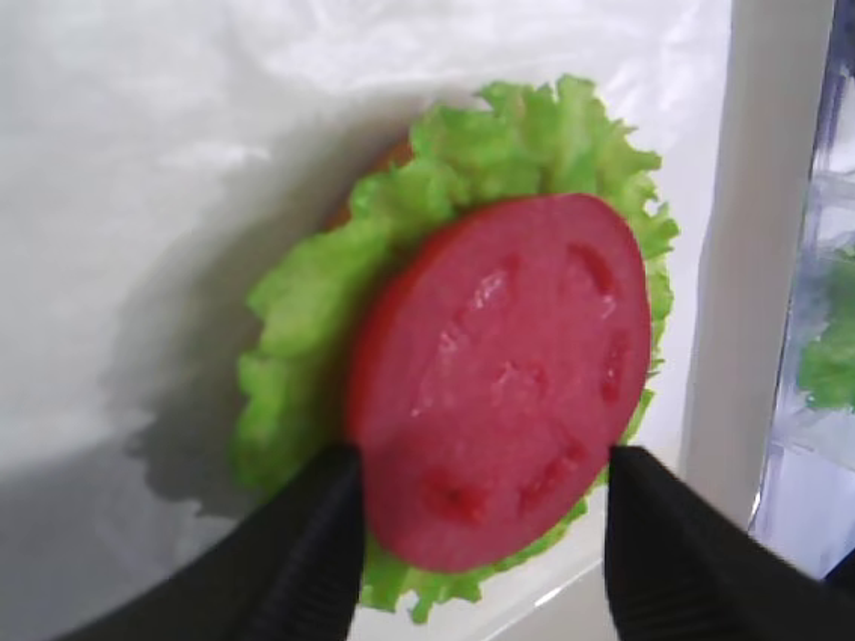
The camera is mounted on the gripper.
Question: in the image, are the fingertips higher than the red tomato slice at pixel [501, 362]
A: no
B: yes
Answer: A

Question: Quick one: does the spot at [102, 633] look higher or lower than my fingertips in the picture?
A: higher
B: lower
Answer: B

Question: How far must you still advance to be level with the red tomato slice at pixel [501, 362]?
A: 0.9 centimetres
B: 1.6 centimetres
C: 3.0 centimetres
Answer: C

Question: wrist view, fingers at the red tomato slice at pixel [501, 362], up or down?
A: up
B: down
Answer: A

